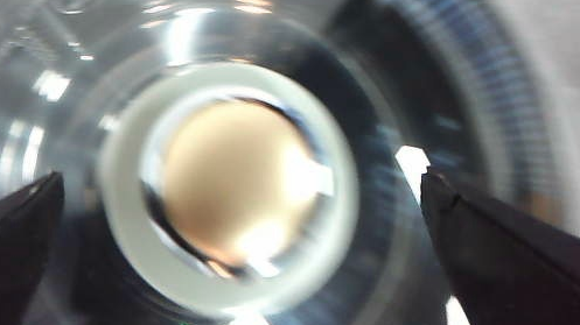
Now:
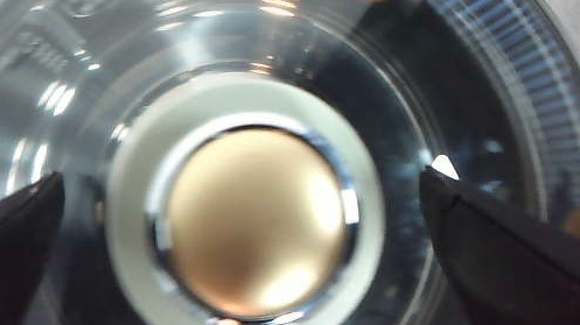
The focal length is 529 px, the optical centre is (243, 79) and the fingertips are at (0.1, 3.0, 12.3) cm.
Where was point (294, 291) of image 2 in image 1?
[272, 244]
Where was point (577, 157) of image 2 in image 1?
[530, 149]
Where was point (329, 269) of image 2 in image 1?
[301, 223]
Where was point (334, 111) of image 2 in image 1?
[310, 95]
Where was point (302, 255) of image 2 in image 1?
[280, 209]
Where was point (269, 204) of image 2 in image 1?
[251, 165]
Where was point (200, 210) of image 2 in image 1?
[193, 171]
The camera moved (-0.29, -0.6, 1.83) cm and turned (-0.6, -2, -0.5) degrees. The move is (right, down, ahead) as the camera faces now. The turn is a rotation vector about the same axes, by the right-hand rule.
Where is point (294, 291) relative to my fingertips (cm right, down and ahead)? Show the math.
In image 1: (272, 244)
Lens distortion: small
Corrected for the turn = (272, 244) rotated by (0.6, 2, 0.5) degrees = (289, 239)
Parallax in y = 239 - 291 = -52 px
Pixels from centre = 239 - 79 = 160 px
Depth = (focal length * move down - pixels from centre * move ahead) / parallax = (529 * (-0.6) - 160 * 1.83) / (-52) = (-317.4 - 292.8) / (-52) = -610.2 / (-52) = 11.7 cm
Right of the camera = (x - centre x) * depth / focal length = (294 - 243) * 11.7 / 529 = 1.1 cm
Down from the camera = (y - centre y) * depth / focal length = (291 - 79) * 11.7 / 529 = 4.7 cm
From the fingertips = (right, down, depth) - fingertips = (1.1, 4.7, 11.7) - (0.1, 3.0, 12.3) = (1.0, 1.7, -0.6) cm
If I closed now, would that point be between the fingertips? maybe
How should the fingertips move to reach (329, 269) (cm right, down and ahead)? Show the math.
In image 1: (301, 223)
Lens distortion: small
Corrected for the turn = (301, 223) rotated by (0.6, 2, 0.5) degrees = (318, 218)
Parallax in y = 218 - 269 = -51 px
Pixels from centre = 218 - 79 = 139 px
Depth = (focal length * move down - pixels from centre * move ahead) / parallax = (529 * (-0.6) - 139 * 1.83) / (-51) = (-317.4 - 254.37) / (-51) = -571.77 / (-51) = 11.2 cm
Right of the camera = (x - centre x) * depth / focal length = (329 - 243) * 11.2 / 529 = 1.8 cm
Down from the camera = (y - centre y) * depth / focal length = (269 - 79) * 11.2 / 529 = 4.0 cm
From the fingertips = (right, down, depth) - fingertips = (1.8, 4.0, 11.2) - (0.1, 3.0, 12.3) = (1.7, 1.0, -1.1) cm
If I closed now, would that point be between the fingertips? yes
